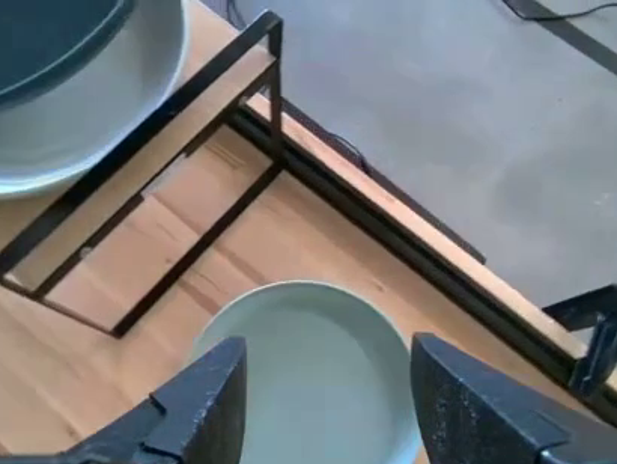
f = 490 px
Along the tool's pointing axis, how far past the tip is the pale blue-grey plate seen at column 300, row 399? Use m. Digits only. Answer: 0.233
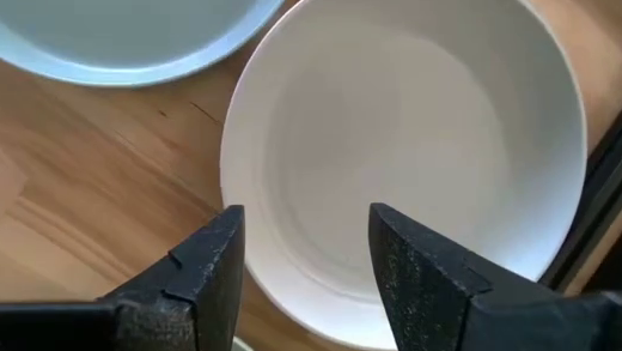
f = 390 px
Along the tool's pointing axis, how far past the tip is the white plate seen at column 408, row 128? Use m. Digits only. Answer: 0.117
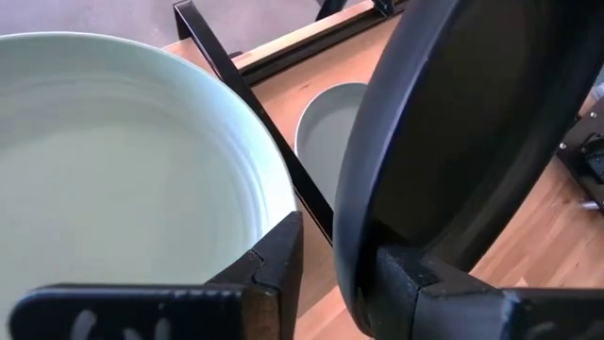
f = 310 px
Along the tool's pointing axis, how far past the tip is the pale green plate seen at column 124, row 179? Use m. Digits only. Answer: 0.054
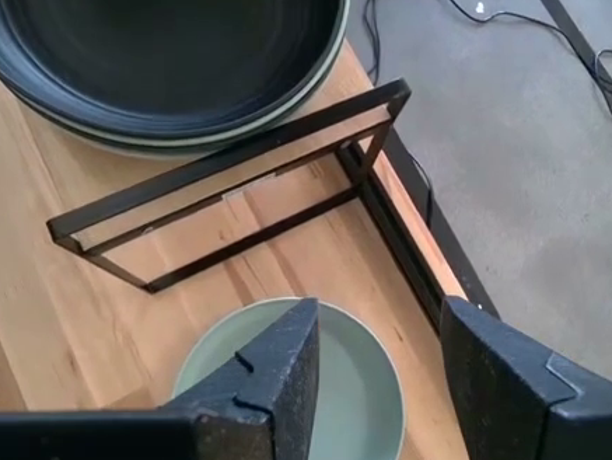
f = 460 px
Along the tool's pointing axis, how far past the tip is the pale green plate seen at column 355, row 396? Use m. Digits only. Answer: 0.224
